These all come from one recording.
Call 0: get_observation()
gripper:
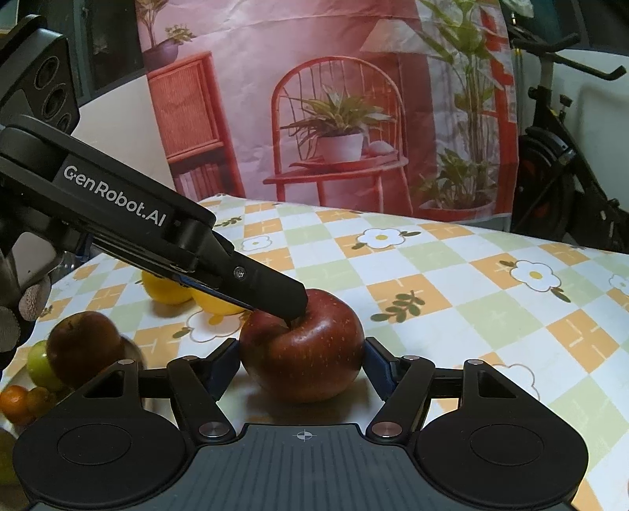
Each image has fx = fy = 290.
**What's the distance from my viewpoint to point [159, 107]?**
681 millimeters

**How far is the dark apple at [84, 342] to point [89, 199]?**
148 millimeters

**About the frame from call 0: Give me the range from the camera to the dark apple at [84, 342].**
157 millimeters

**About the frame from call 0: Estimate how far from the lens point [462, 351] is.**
168 millimeters

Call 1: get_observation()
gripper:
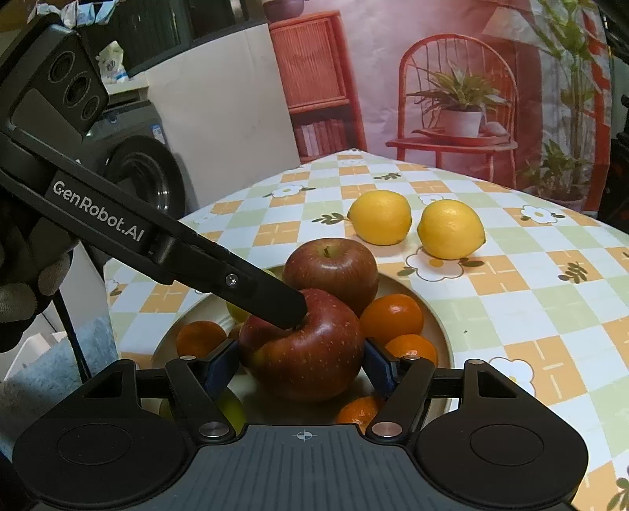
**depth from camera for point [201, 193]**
1316 millimeters

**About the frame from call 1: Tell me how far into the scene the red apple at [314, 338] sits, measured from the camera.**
121 millimeters

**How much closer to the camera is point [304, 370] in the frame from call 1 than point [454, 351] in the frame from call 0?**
51 millimeters

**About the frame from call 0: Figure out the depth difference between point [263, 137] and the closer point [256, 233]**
376 millimeters

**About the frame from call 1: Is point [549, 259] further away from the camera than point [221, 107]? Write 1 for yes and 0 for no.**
0

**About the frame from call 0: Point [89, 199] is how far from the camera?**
61 millimeters

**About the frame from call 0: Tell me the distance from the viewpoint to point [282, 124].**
763 millimeters

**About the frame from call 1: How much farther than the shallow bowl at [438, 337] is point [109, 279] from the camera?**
203 millimeters

